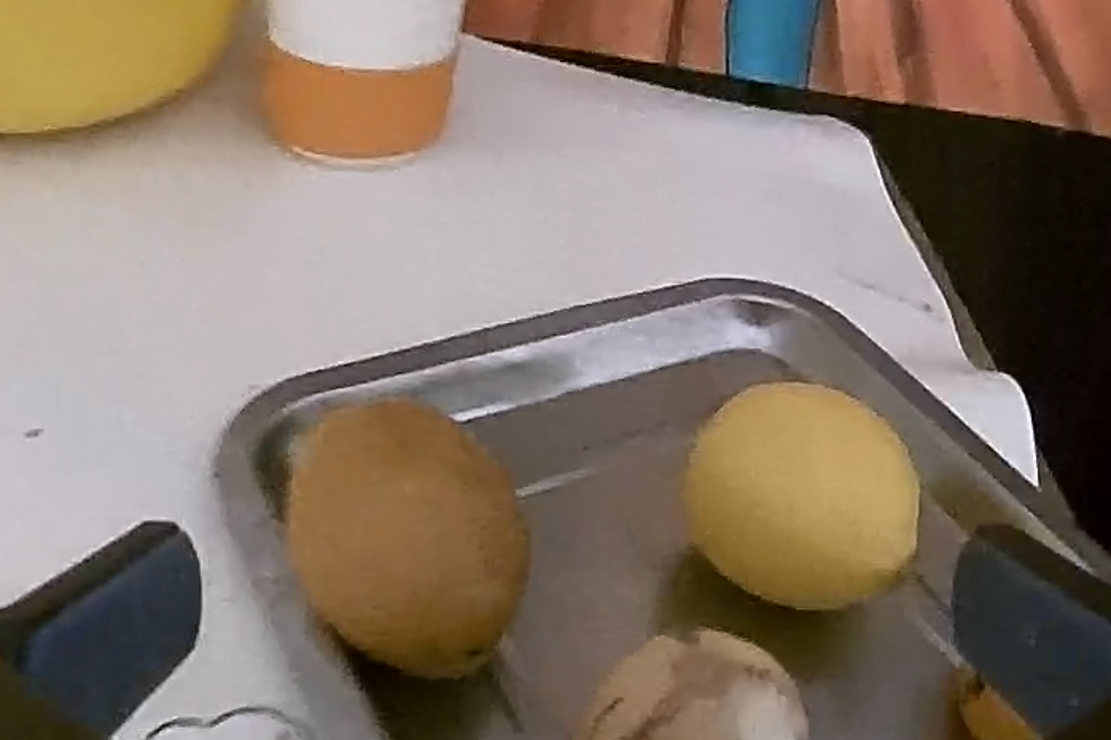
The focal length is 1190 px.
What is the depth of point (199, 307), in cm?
37.6
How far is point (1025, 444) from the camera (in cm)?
37.0
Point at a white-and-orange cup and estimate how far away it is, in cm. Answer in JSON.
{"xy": [365, 13], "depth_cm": 43.4}
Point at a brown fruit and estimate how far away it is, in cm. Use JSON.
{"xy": [409, 538], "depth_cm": 25.0}
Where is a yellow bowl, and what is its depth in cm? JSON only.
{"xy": [43, 37], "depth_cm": 39.3}
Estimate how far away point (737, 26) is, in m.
0.838
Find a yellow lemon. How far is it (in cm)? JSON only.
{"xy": [803, 494], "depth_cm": 27.4}
